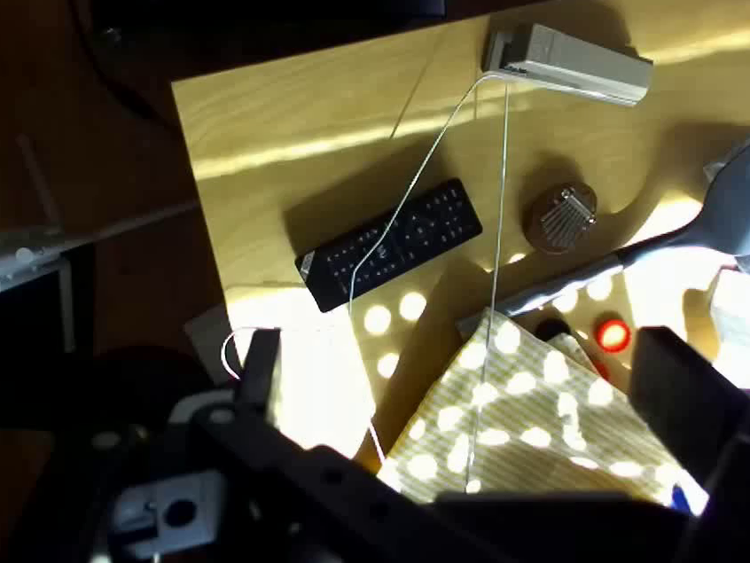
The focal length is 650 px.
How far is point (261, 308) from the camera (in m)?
0.589
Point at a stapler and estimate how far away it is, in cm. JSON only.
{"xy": [578, 62], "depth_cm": 52.8}
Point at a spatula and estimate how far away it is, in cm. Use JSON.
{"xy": [738, 205], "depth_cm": 57.4}
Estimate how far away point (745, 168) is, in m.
0.577
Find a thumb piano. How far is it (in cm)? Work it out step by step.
Location: (561, 216)
Opposite edges: (528, 242), (594, 192)
Apparent span = √((594 - 528)² + (242 - 192)²) = 83 px
True span ≈ 7.1 cm
Distance = focal length × true span / apparent span = 650 × 7.1 / 83 = 55.6 cm
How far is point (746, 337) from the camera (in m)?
0.593
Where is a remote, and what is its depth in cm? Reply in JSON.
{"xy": [392, 245], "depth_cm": 55.6}
